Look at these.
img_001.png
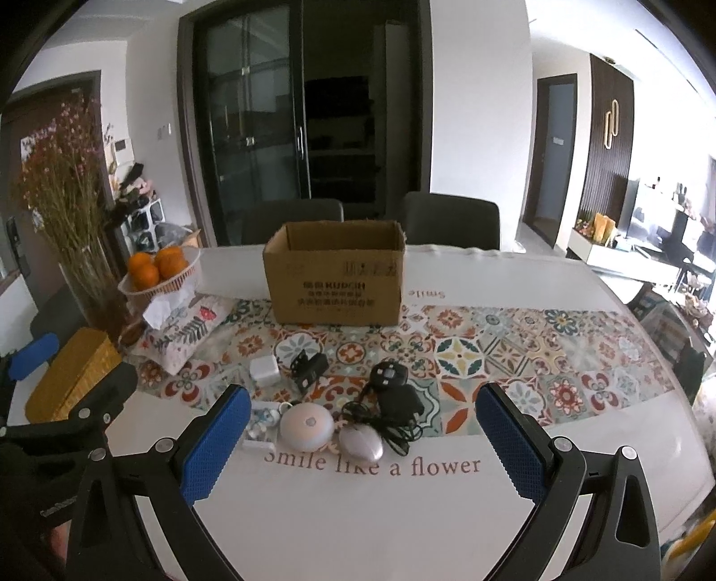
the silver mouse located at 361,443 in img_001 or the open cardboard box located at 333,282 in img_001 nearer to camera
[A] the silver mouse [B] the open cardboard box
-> [A]
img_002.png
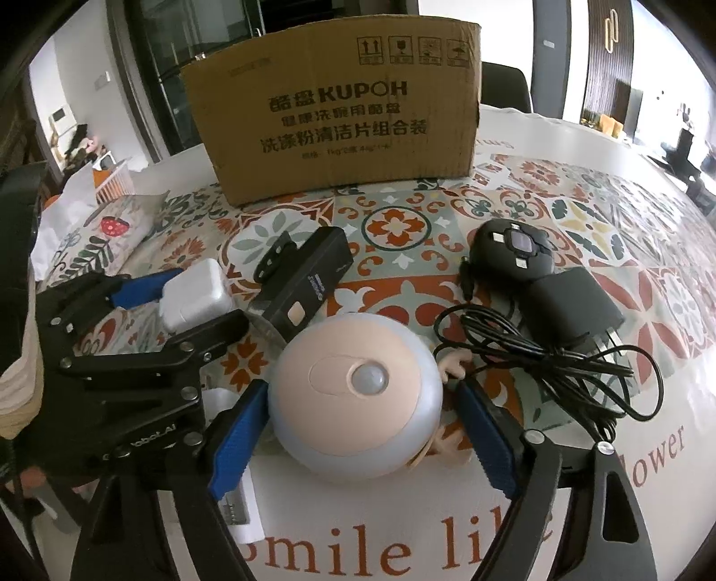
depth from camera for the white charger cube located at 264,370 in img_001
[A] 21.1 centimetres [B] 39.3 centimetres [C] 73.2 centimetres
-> [B]
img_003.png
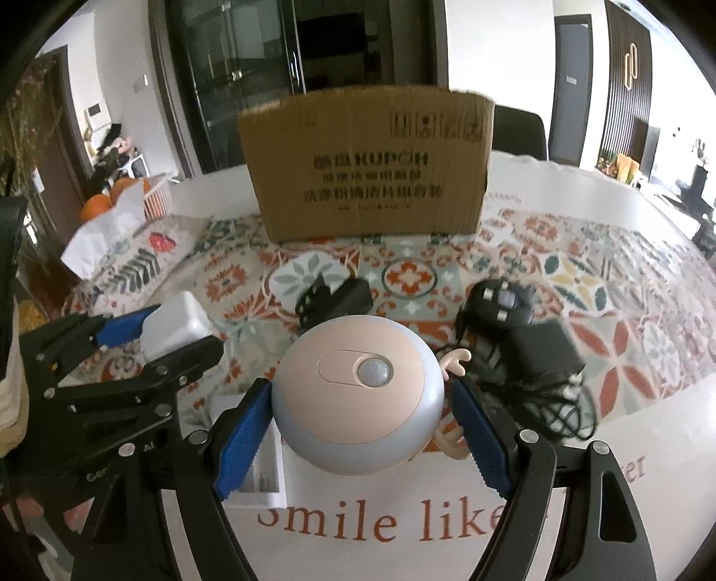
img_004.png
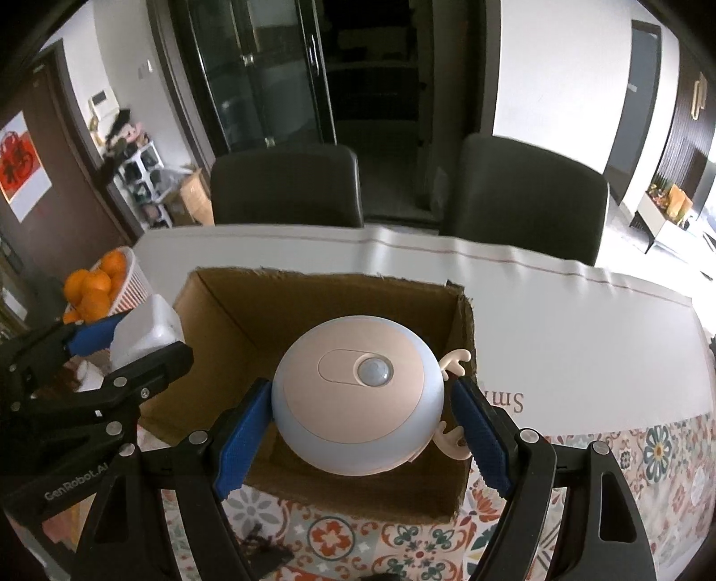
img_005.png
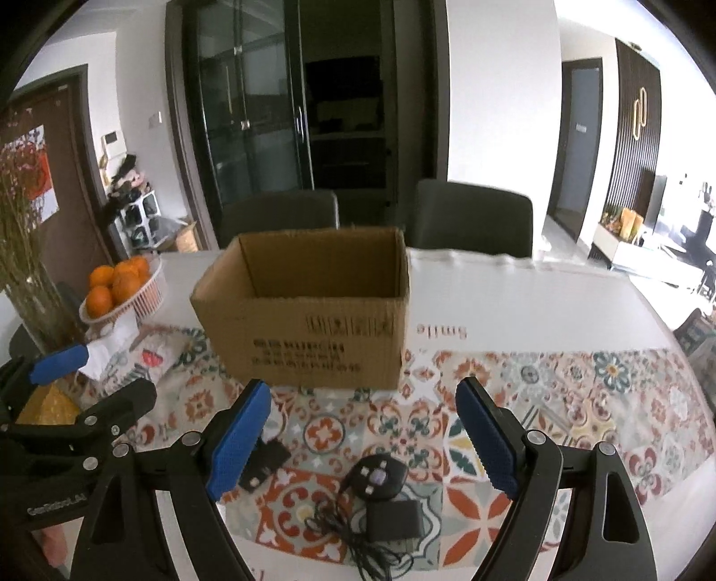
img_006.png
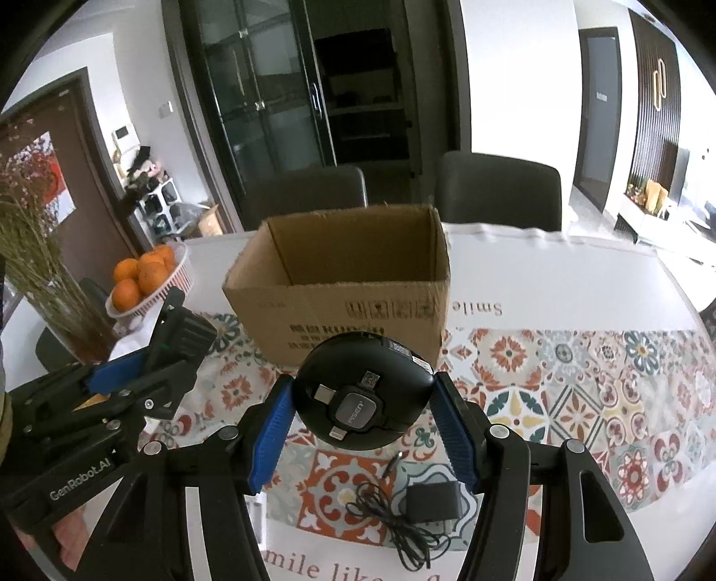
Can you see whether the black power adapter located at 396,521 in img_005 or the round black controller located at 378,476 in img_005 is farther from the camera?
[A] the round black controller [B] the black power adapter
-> [A]
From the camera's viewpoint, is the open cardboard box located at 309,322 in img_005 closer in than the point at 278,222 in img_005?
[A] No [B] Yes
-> [B]
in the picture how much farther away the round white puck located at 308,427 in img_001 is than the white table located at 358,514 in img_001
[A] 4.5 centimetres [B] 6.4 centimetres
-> [B]
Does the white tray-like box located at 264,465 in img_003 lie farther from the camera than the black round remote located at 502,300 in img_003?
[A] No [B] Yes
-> [A]
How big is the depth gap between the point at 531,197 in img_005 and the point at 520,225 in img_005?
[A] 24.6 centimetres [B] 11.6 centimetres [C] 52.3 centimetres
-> [C]
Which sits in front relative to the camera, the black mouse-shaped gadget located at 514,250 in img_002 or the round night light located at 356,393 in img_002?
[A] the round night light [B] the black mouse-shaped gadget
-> [A]
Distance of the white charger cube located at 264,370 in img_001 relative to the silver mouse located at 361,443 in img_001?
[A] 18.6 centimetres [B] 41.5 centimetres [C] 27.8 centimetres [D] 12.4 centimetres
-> [A]
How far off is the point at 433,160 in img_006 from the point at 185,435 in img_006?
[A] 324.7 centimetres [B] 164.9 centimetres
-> [B]
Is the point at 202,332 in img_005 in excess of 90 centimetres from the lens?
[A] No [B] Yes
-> [A]
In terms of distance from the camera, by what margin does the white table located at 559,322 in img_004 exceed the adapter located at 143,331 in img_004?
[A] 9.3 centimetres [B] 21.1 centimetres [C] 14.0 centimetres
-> [B]
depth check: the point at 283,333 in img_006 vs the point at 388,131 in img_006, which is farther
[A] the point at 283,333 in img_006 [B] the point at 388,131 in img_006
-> [B]
